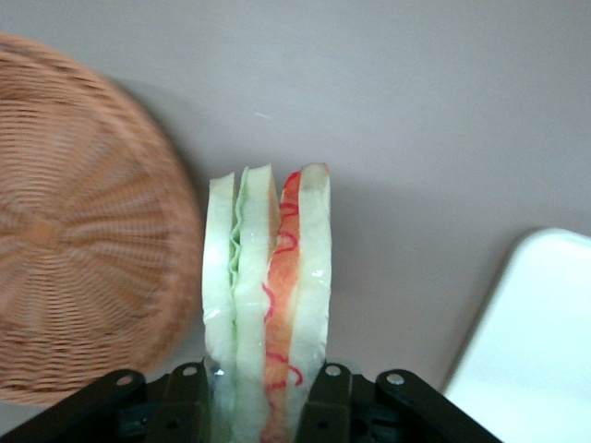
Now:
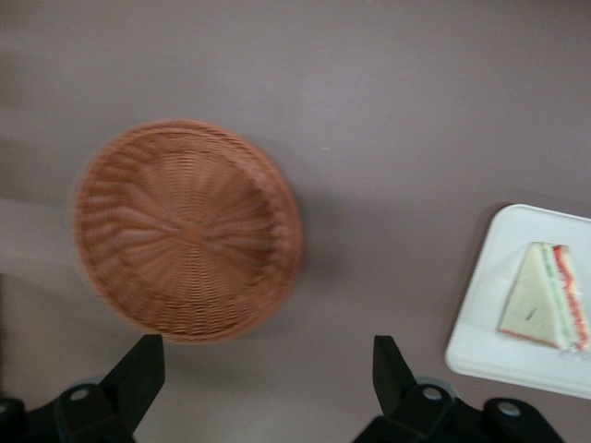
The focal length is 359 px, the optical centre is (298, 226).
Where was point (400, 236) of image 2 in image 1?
[370, 260]
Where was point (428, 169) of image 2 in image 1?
[423, 160]
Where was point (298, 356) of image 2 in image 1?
hidden
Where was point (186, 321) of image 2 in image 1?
[32, 366]
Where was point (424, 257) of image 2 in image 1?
[404, 294]
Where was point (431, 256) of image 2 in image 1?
[415, 293]
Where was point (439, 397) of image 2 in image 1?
on the gripper
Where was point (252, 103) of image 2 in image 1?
[142, 27]
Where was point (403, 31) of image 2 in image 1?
out of view
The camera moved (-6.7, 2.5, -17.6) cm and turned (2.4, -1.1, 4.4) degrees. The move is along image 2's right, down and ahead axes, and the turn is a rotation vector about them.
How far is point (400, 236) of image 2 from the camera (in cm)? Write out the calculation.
Match in image 1: (370, 260)
Lens distortion: small
With the camera's turn undone = (370, 260) rotated by (-2.4, 1.1, -4.4) degrees = (381, 269)
Shift in y = 269 - 236 = 33 px
Pixels from centre = 269 - 226 = 43 px
Depth = (focal length * move down - pixels from centre * move ahead) / shift = (359 * 2.5 - 43 * (-17.6)) / 33 = (897.5 - (-756.8)) / 33 = 1654.3 / 33 = 50.1 cm
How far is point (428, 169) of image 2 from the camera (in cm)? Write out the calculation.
Match in image 1: (423, 160)
Lens distortion: small
With the camera's turn undone = (423, 160) rotated by (-2.4, 1.1, -4.4) degrees = (425, 165)
Shift in y = 165 - 169 = -4 px, too small to triangulate
Depth ≈ 47.5 cm
